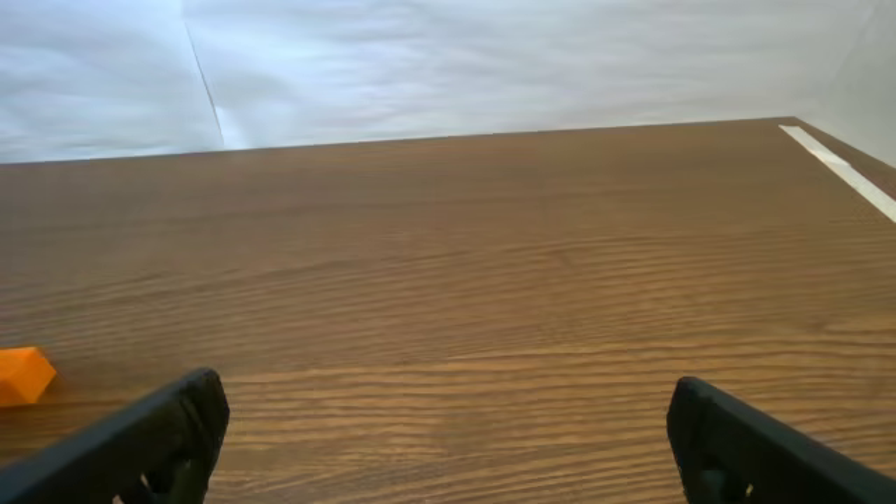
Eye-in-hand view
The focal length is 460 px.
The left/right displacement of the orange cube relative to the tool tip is 10.8 in left.
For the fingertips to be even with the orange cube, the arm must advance 5.6 in.
